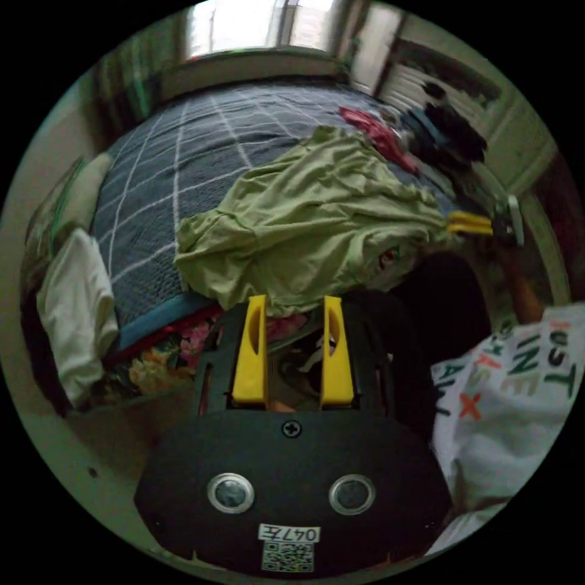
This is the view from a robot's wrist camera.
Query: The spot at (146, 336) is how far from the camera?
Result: 0.250 m
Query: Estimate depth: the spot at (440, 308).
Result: 0.310 m
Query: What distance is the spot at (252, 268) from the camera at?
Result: 0.300 m
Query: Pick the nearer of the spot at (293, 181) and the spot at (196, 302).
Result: The spot at (196, 302)
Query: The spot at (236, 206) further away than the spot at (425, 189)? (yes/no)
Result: No
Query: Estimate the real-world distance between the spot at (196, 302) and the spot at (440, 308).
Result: 0.503 m
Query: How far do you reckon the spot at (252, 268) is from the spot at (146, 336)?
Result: 0.247 m
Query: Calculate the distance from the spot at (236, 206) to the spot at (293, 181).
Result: 0.167 m
